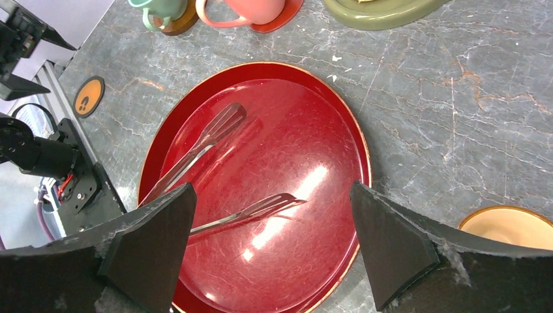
Lining my fingers up with the small orange cup at (511, 225) takes a sideways move of 15.9 centimeters to the right.
The depth at the small orange cup at (511, 225) is 18.6 centimeters.
